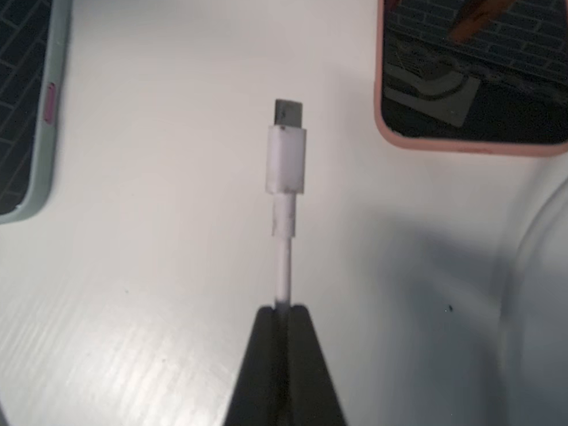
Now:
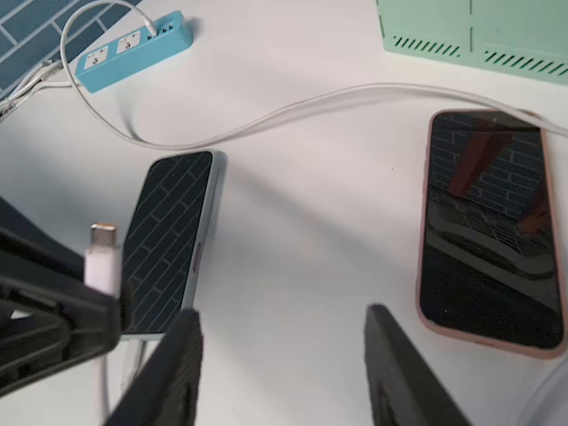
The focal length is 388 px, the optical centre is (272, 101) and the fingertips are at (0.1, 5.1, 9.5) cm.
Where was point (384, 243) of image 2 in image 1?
[326, 47]
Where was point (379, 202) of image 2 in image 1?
out of view
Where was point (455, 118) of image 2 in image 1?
out of view
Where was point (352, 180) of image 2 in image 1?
out of view
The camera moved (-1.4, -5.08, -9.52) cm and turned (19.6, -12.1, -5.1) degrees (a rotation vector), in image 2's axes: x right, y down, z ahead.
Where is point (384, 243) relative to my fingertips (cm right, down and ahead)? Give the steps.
In image 1: (326, 47)
Lens distortion: small, but non-square pixels can throw off triangulation
Depth by eye ≈ 26.3 cm
Right of the camera ≈ 7.6 cm
Down from the camera ≈ 9.0 cm
From the fingertips = (right, down, depth) − fingertips = (7.6, 9.0, 26.3) − (0.1, 5.1, 9.5) = (7.5, 3.9, 16.8) cm
If I closed now, would that point be between the fingertips? no
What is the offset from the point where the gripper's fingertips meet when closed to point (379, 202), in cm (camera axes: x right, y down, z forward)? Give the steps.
In image 1: out of view, so can't triangulate
Depth by eye ≈ 28.4 cm
Right of the camera ≈ 7.8 cm
Down from the camera ≈ 6.9 cm
From the fingertips = (right, down, depth) − fingertips = (7.8, 6.9, 28.4) − (0.1, 5.1, 9.5) = (7.7, 1.8, 18.9) cm
If I closed now, would that point be between the fingertips? no
